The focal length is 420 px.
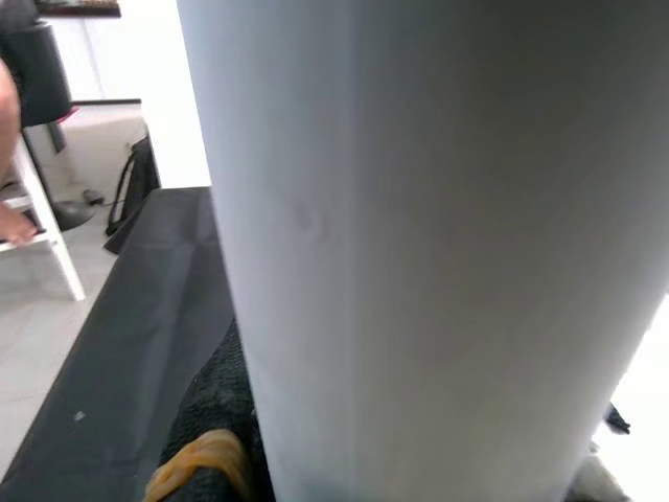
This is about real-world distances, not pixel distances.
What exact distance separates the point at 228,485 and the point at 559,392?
0.047 meters

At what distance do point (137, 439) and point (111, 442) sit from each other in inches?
0.62

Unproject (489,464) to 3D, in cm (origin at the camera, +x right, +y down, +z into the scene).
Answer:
(2.1, 3.0, 5.8)

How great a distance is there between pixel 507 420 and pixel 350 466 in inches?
0.90

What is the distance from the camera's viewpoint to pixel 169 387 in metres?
0.297

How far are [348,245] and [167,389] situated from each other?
0.965 feet

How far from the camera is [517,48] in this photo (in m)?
0.037

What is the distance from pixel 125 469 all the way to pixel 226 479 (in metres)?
0.240

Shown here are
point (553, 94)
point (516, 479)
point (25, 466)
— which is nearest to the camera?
point (553, 94)

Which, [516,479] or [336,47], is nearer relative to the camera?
[336,47]

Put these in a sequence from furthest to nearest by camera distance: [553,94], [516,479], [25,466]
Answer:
[25,466] > [516,479] > [553,94]

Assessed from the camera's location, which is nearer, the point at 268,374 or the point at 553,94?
the point at 553,94

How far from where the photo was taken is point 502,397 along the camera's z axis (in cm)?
5.3

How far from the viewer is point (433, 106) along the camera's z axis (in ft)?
0.129

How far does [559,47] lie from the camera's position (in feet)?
0.121

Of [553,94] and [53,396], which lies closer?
[553,94]

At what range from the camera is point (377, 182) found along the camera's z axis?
4.3cm

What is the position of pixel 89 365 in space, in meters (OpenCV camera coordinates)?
(-0.184, 0.087, 0.310)

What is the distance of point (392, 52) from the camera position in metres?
0.038

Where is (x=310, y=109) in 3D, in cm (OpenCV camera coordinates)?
(-0.3, -1.4, 4.2)

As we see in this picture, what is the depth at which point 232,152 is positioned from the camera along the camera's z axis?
4.9 centimetres

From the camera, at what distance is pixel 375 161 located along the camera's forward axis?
0.042 m

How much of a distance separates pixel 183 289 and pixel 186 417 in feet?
1.120
